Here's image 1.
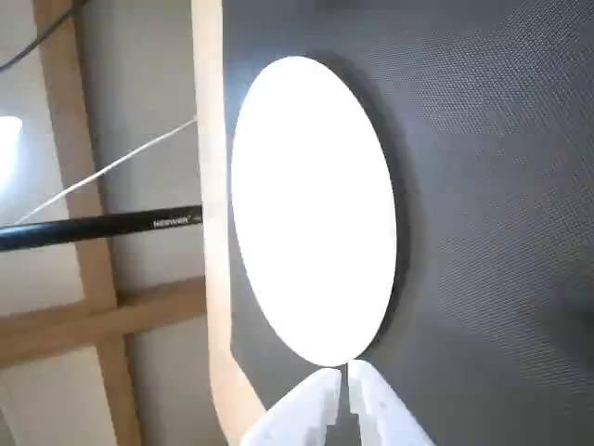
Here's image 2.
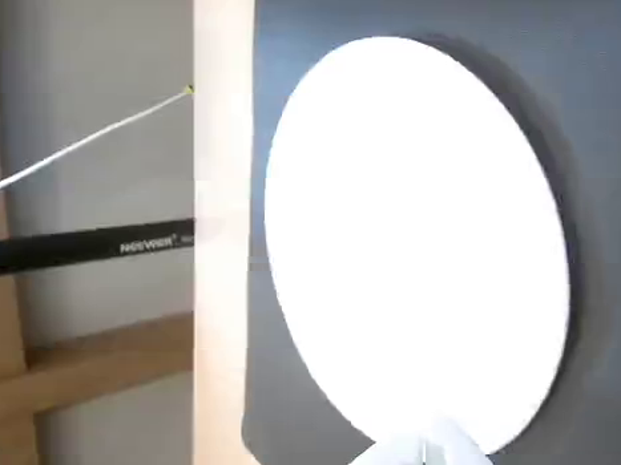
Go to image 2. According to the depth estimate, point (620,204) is 150 millimeters from the camera.
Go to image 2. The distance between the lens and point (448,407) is 209 millimeters.
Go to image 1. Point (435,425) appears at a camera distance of 145 millimeters.
